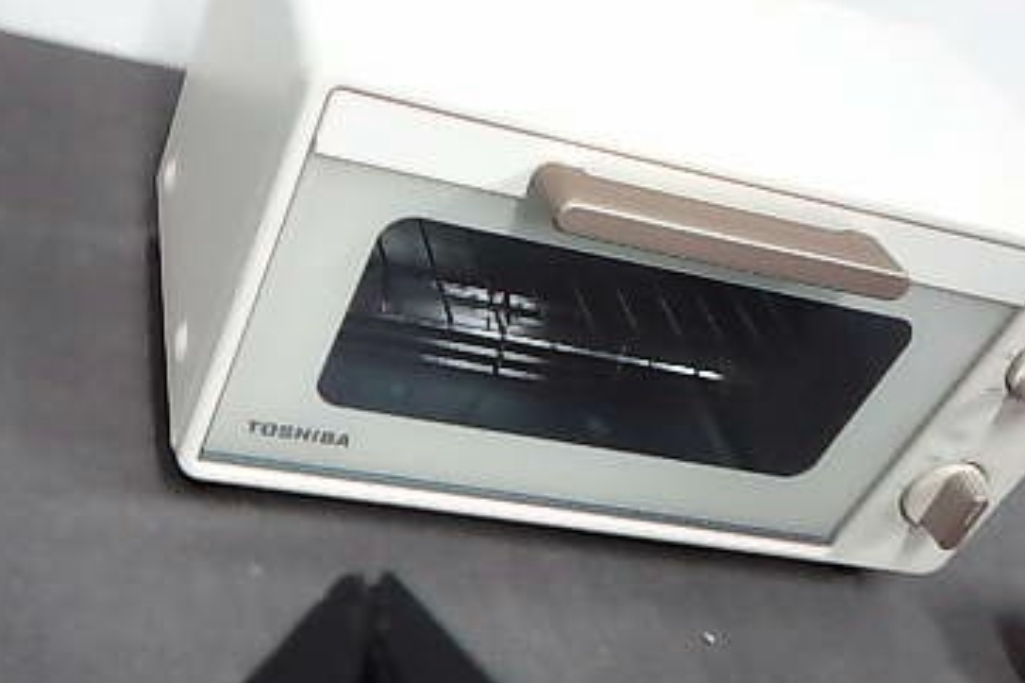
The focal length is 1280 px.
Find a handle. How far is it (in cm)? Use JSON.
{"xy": [593, 208], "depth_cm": 39.8}
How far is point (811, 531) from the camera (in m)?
0.570
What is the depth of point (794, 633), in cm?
57.6
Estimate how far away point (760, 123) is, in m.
0.462
